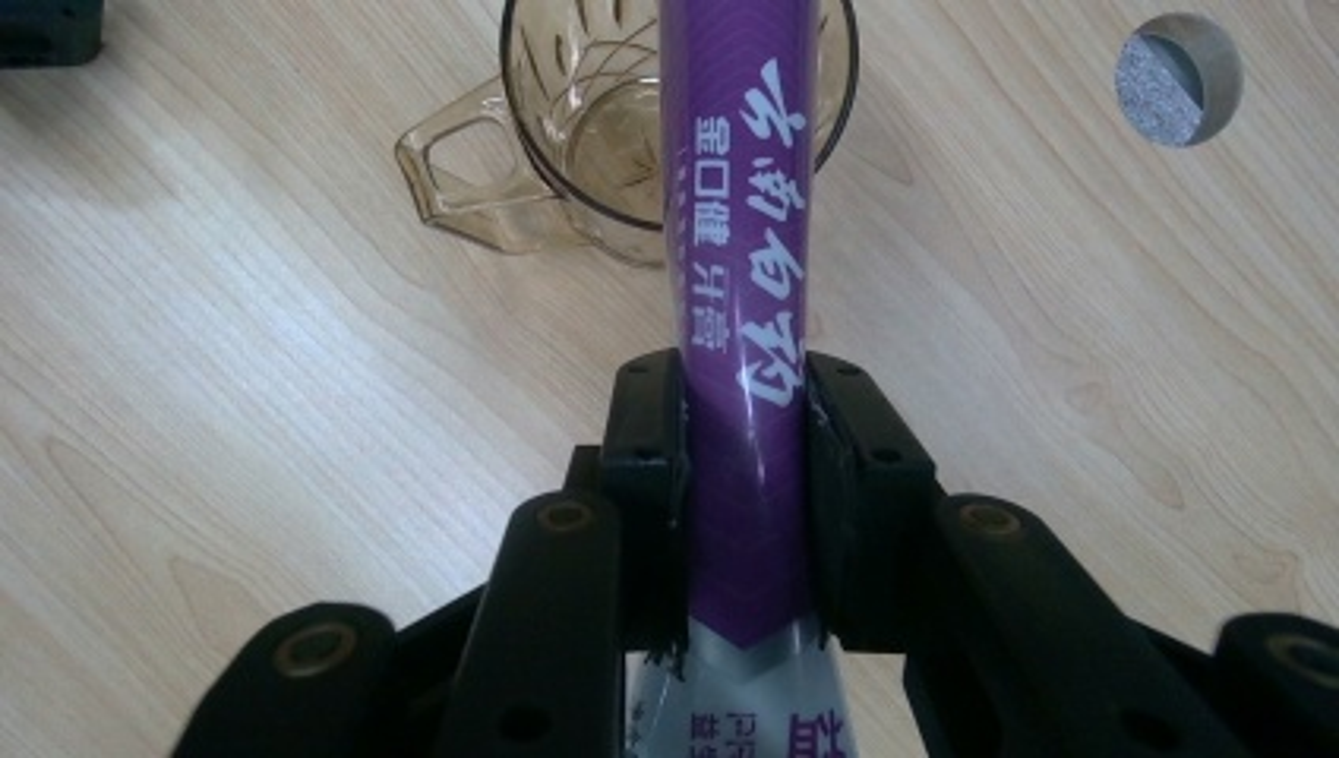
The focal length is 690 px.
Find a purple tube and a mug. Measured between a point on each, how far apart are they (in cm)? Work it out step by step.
Purple tube: at (737, 42), depth ≈ 8.3 cm
Mug: at (570, 102), depth ≈ 22.3 cm
Offset across the image ≈ 6.4 cm
Depth offset = 22.3 - 8.3 = 14.0 cm
Distance = √(offset across the image² + depth offset²) = √(6.4² + 14.0²) = 15.4 cm
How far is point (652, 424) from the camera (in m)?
0.09
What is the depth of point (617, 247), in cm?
22.8
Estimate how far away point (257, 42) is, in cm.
23.6
